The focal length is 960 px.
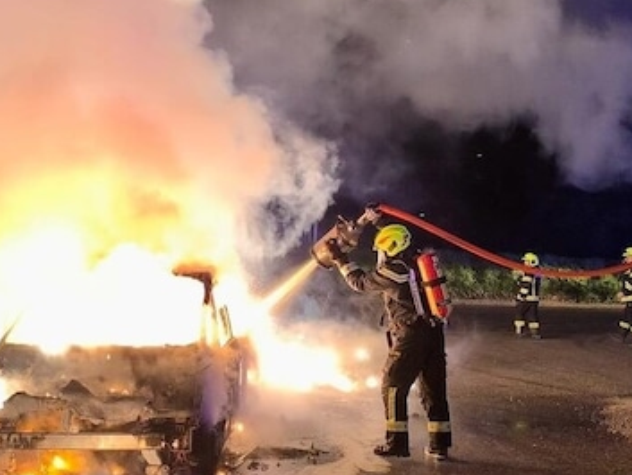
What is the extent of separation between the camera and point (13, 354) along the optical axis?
6.95m

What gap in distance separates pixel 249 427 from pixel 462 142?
1325 inches

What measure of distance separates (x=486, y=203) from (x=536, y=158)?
2790mm

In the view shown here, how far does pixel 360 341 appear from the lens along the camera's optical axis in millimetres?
15555

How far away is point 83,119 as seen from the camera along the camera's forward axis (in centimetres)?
945

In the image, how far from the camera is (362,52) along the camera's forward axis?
1349 cm

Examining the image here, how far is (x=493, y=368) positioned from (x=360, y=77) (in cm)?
454

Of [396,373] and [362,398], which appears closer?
[396,373]

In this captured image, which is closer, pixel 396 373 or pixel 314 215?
pixel 396 373

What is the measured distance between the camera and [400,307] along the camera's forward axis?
801 cm

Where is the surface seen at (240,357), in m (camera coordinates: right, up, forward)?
(-0.66, -1.04, 8.40)

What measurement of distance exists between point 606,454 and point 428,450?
4.93 ft

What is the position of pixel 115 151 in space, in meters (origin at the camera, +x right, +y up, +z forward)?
(-1.99, 0.85, 9.41)

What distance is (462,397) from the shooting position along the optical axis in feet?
35.4

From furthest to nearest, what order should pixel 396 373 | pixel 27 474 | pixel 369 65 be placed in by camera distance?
pixel 369 65 → pixel 396 373 → pixel 27 474

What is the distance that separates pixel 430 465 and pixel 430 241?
3159 centimetres

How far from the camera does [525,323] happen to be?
1678cm

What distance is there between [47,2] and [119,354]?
446 cm

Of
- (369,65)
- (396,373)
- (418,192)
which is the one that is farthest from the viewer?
(418,192)

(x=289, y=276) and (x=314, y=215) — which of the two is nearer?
(x=314, y=215)

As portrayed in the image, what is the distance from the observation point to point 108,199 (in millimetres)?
9170

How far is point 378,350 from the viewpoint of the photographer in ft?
47.8

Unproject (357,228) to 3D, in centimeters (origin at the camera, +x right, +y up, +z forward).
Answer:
(35, 8, 832)
